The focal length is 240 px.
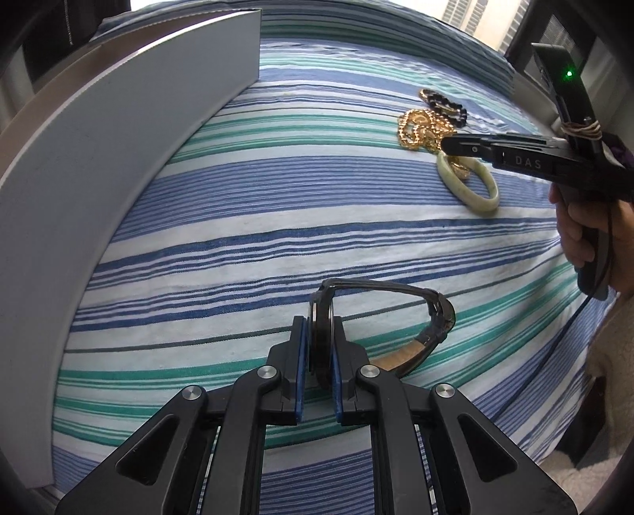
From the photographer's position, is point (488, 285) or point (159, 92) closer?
point (159, 92)

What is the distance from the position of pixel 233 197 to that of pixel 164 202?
0.173 feet

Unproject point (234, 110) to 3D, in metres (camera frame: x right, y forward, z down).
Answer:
(-0.080, 0.201, -0.151)

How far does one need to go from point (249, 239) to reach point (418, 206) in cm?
12.8

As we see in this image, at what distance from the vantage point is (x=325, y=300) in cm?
9.9

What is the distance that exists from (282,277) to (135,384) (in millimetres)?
110

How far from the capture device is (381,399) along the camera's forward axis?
63 millimetres

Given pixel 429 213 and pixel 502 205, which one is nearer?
pixel 429 213

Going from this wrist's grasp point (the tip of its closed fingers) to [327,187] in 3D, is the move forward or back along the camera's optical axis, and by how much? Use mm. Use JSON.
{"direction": "forward", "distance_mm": 39}

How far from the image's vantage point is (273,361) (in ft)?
0.28

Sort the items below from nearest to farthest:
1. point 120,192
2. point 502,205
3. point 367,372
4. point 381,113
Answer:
1. point 367,372
2. point 120,192
3. point 502,205
4. point 381,113

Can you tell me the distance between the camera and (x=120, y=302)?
11.4 centimetres

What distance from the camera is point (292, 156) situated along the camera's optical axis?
7.06 inches

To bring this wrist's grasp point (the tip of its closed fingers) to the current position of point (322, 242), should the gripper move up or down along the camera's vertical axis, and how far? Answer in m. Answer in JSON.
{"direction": "up", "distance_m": 0.047}

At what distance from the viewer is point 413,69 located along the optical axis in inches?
13.46

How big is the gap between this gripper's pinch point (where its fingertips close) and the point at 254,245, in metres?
0.06

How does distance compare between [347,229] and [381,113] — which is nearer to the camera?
[347,229]

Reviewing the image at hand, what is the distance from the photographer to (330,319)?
0.10m

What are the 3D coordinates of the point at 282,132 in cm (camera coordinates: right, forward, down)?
(-2.8, 19.1, -11.3)

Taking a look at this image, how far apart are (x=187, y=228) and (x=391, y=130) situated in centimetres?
21.1

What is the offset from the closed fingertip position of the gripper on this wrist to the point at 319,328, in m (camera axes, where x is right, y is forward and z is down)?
(0.002, -0.036, -0.008)

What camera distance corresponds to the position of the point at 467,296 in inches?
5.83

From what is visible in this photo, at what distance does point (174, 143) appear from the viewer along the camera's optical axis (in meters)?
0.16

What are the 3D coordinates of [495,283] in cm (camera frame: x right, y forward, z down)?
(14.5, 15.6, 1.8)

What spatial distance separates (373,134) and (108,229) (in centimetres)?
23.8

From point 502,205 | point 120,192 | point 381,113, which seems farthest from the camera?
point 381,113

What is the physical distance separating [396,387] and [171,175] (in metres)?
0.20
